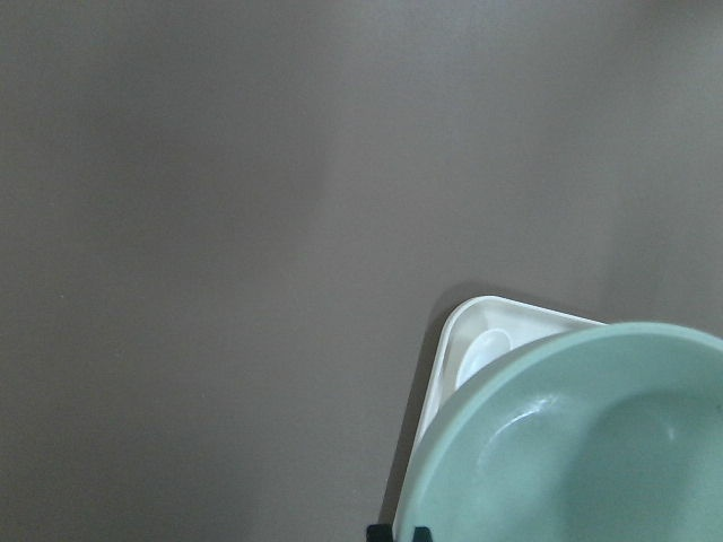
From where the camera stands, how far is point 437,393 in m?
0.366

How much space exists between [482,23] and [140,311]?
0.960 ft

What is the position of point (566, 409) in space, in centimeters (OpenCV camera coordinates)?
(7.8, 5.2, 20.0)

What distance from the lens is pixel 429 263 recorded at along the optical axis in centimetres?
36.3

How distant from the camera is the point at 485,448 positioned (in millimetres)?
199

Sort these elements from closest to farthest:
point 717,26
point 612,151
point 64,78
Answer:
point 64,78 < point 612,151 < point 717,26

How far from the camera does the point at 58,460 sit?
291 mm

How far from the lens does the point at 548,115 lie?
0.388m

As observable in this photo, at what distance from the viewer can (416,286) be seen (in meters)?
0.360

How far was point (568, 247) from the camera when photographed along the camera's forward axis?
15.93 inches

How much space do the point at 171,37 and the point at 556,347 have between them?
0.260 meters

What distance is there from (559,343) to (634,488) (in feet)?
0.224

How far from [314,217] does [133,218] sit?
105 millimetres

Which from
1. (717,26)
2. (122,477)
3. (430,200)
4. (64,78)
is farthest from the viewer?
(717,26)

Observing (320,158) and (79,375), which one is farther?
(320,158)

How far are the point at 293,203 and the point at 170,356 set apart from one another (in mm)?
117

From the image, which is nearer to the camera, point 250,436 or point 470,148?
point 250,436

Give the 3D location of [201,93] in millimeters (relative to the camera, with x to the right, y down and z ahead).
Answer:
(-92, -104, 302)

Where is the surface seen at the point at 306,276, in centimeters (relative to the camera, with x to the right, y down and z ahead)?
(-3.5, 0.1, 33.3)

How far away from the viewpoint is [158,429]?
0.309m

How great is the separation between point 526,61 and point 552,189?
9.4 cm

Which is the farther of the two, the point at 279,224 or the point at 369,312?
the point at 369,312

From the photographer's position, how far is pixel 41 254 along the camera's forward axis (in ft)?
0.915
